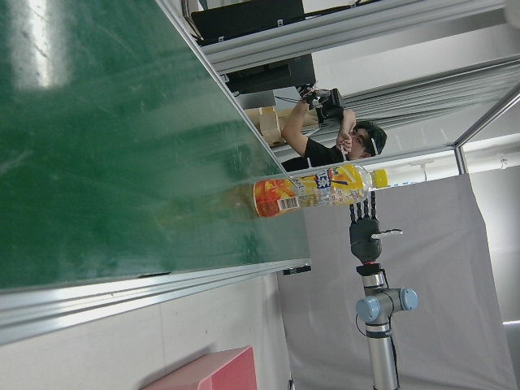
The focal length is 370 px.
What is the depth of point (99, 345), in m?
0.494
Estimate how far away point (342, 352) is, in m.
1.669
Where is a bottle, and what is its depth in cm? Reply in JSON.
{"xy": [284, 199], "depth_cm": 63.0}
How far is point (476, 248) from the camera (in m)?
1.597
